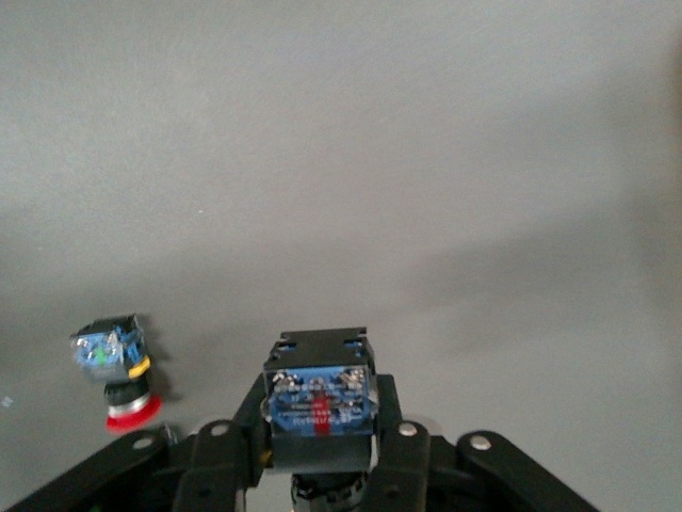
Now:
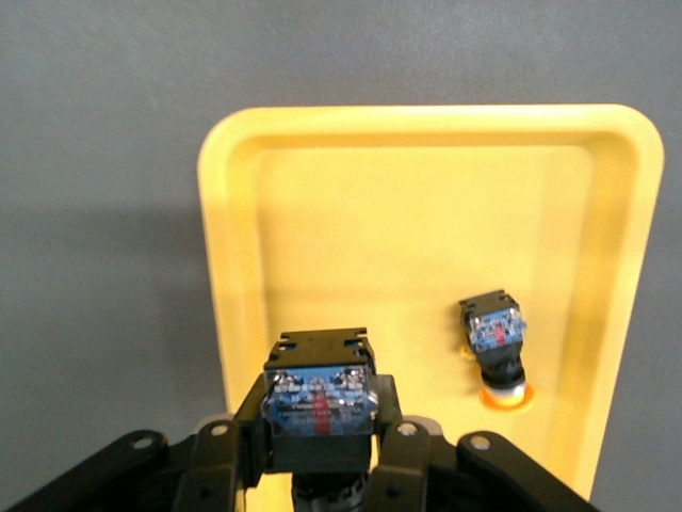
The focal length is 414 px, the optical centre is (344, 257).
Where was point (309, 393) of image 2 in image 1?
moved
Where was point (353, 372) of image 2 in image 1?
moved
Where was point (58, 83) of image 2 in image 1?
[517, 28]
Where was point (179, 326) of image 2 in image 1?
[659, 247]
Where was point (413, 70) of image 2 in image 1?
out of view
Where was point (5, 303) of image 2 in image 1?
[475, 283]
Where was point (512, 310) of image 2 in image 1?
out of view
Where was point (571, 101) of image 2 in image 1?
out of view
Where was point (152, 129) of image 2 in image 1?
[622, 36]
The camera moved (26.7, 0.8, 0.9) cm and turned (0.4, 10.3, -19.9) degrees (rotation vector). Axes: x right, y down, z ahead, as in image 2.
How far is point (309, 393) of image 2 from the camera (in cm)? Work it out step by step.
Same point in image 1: it moved, so can't triangulate
Estimated depth ≈ 12.4 cm
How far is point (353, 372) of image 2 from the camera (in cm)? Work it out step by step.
Same point in image 1: it moved, so can't triangulate
Estimated depth ≈ 12.4 cm
